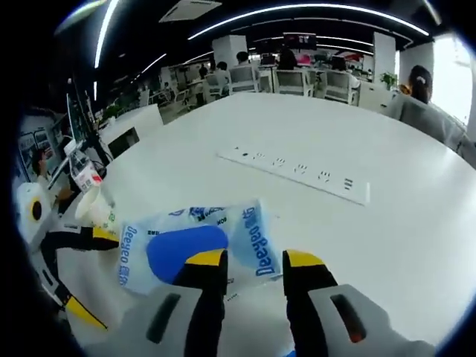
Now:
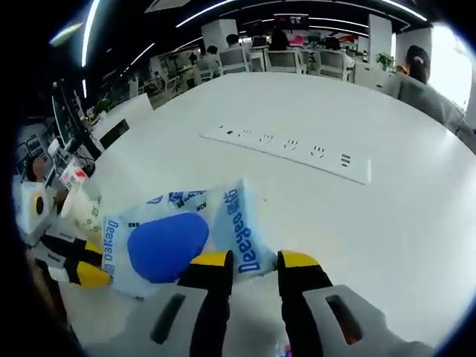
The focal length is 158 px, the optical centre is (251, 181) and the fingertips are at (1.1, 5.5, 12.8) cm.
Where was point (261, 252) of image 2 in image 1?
[276, 258]
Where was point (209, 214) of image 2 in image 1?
[228, 227]
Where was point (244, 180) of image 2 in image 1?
[260, 200]
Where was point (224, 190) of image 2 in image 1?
[243, 208]
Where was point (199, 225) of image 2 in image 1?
[219, 237]
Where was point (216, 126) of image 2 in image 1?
[231, 147]
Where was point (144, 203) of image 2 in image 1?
[165, 214]
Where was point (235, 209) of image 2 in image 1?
[252, 223]
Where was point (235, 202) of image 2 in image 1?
[252, 218]
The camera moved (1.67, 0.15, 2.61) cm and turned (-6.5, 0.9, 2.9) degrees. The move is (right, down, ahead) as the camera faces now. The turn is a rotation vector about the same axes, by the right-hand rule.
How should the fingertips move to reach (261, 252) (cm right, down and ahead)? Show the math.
Match in image 1: (276, 258)
Lens distortion: too large to triangulate
Depth by eye: about 10.8 cm
Right of the camera: about 0.7 cm
Down from the camera: about 5.3 cm
From the fingertips = (right, down, depth) - fingertips = (0.7, 5.3, 10.8) - (1.1, 5.5, 12.8) = (-0.4, -0.2, -2.0) cm
Between the fingers? yes
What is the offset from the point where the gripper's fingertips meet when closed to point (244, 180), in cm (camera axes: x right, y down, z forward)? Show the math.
Match in image 1: (260, 200)
Lens distortion: small
With the camera's turn undone = (260, 200) rotated by (6.5, -0.9, -2.9) degrees = (258, 182)
Shift in x = 258 - 244 = 14 px
Pixels from centre = 258 - 251 = 7 px
Depth = (focal length * move right - pixels from centre * move ahead) / shift = (158 * 1.67 - 7 * 2.61) / 14 = (263.86 - 18.27) / 14 = 245.59 / 14 = 17.5 cm
Right of the camera = (x - centre x) * depth / focal length = (244 - 251) * 17.5 / 158 = -0.8 cm
Down from the camera = (y - centre y) * depth / focal length = (180 - 181) * 17.5 / 158 = -0.1 cm
From the fingertips = (right, down, depth) - fingertips = (-0.8, -0.1, 17.5) - (1.1, 5.5, 12.8) = (-1.9, -5.6, 4.7) cm
Between the fingers? no
